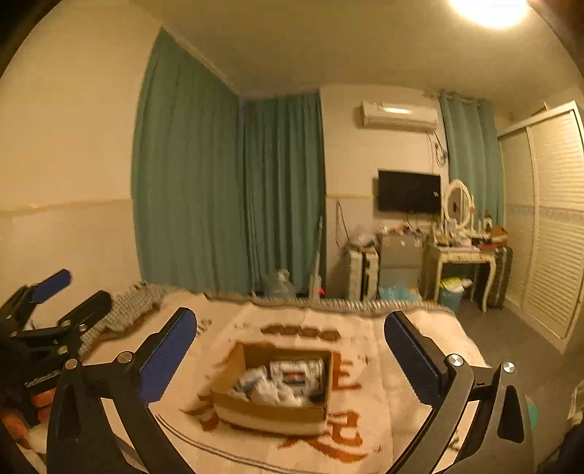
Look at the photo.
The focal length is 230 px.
Find a brown cardboard box. Give the pixel, then the depth in centimeters.

(x=263, y=410), 31 cm

please estimate depth for the TV

203 cm

